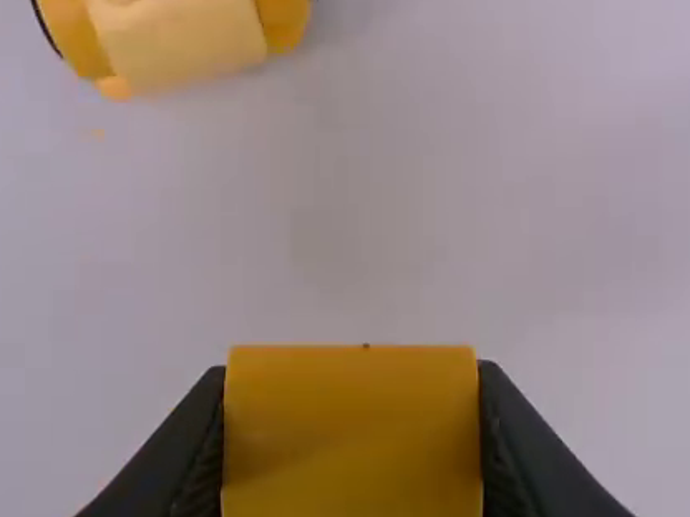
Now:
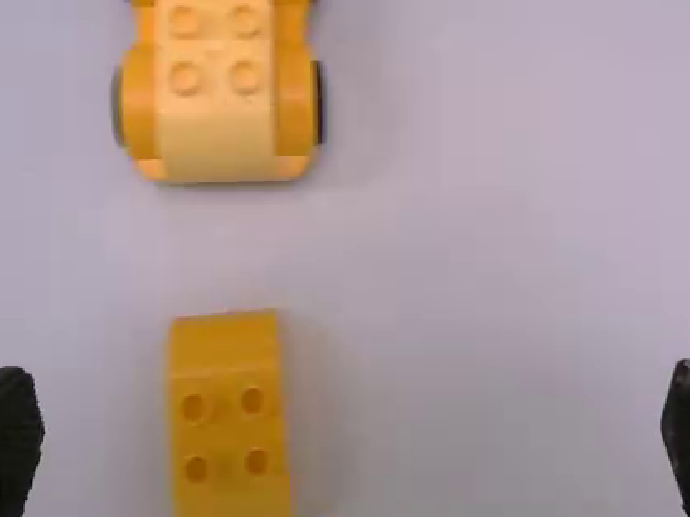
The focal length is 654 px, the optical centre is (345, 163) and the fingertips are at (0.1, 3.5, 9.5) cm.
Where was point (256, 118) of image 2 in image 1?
[229, 9]
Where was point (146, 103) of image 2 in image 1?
[77, 19]
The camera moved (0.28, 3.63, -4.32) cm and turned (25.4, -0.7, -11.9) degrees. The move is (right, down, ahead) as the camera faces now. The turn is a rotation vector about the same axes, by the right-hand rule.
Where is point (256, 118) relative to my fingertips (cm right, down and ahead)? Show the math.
Match in image 1: (229, 9)
Lens distortion: small
With the camera's turn undone = (229, 9) rotated by (-25.4, 0.7, 11.9) degrees = (242, 282)
Disparity in y = 282 - 118 = 164 px
Pixels from centre = 282 - 163 = 119 px
Depth = (focal length * move down - pixels from centre * move ahead) / disparity = (654 * 3.63 - 119 * (-4.32)) / 164 = (2374.02 - (-514.08)) / 164 = 2888.1 / 164 = 17.6 cm
Right of the camera = (x - centre x) * depth / focal length = (256 - 345) * 17.6 / 654 = -2.4 cm
Down from the camera = (y - centre y) * depth / focal length = (118 - 163) * 17.6 / 654 = -1.2 cm
From the fingertips = (right, down, depth) - fingertips = (-2.4, -1.2, 17.6) - (0.1, 3.5, 9.5) = (-2.5, -4.7, 8.1) cm
Is that point where the fingertips would close? no
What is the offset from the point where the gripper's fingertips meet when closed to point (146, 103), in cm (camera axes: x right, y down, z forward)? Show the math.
Match in image 1: (77, 19)
Lens distortion: small
With the camera's turn undone = (77, 19) rotated by (-25.4, 0.7, 11.9) degrees = (95, 260)
Disparity in y = 260 - 103 = 157 px
Pixels from centre = 260 - 163 = 97 px
Depth = (focal length * move down - pixels from centre * move ahead) / disparity = (654 * 3.63 - 97 * (-4.32)) / 157 = (2374.02 - (-419.04)) / 157 = 2793.06 / 157 = 17.8 cm
Right of the camera = (x - centre x) * depth / focal length = (146 - 345) * 17.8 / 654 = -5.4 cm
Down from the camera = (y - centre y) * depth / focal length = (103 - 163) * 17.8 / 654 = -1.6 cm
From the fingertips = (right, down, depth) - fingertips = (-5.4, -1.6, 17.8) - (0.1, 3.5, 9.5) = (-5.5, -5.1, 8.3) cm
Is that point where the fingertips would close? no
